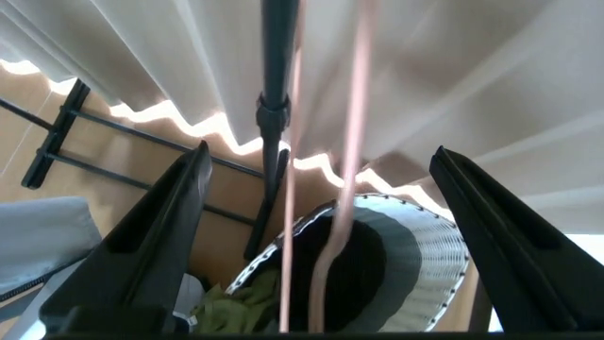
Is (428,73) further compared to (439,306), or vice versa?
(439,306)

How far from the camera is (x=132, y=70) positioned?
0.728 m

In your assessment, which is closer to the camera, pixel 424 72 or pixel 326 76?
pixel 424 72

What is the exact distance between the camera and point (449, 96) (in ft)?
1.566

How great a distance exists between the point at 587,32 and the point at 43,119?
132.2 centimetres

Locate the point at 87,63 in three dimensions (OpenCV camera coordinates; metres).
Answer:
(-0.502, -0.255, 0.717)

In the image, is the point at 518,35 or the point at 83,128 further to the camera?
the point at 83,128

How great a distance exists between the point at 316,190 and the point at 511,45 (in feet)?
2.466

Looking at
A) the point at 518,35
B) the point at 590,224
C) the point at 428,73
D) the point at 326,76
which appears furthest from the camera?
the point at 590,224

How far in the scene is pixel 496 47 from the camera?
0.361 metres

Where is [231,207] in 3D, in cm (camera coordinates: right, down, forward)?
(-22.7, 11.6, 101.2)

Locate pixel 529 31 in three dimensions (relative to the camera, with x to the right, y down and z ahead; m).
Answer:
(0.249, -0.153, 0.332)

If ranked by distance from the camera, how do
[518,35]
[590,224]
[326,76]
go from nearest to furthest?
[518,35] → [326,76] → [590,224]

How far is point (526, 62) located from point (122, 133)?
1080mm

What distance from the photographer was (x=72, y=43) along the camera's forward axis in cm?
62.6

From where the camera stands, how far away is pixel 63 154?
0.993 meters

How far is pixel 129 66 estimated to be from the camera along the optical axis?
710 mm

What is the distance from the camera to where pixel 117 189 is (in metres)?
0.989

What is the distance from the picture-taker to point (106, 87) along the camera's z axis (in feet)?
2.785

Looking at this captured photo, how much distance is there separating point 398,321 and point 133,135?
95.9 centimetres

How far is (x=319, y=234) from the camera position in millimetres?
908

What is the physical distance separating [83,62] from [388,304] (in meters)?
0.941

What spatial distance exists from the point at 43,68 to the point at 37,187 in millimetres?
370
